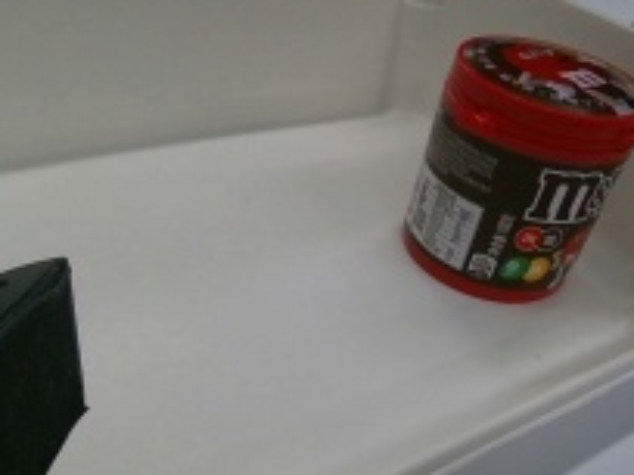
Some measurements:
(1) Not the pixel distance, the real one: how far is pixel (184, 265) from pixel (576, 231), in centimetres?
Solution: 13.4 centimetres
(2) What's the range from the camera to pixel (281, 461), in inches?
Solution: 6.9 inches
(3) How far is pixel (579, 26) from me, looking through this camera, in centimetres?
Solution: 27.4 centimetres
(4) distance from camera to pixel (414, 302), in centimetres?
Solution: 23.5 centimetres
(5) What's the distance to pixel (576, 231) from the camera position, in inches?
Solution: 9.1 inches
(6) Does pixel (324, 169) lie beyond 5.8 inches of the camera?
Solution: Yes
